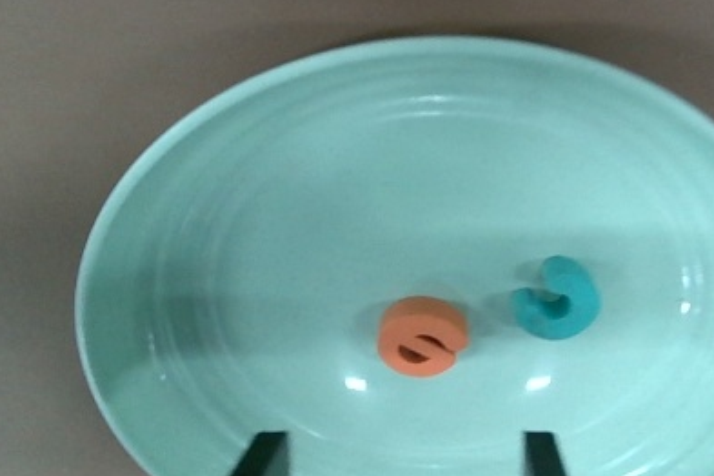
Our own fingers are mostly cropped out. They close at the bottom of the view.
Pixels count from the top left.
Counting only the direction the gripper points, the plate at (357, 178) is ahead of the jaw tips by 0.022m.
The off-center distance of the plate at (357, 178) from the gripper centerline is 0.013m left.
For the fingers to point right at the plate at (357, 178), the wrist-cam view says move up.
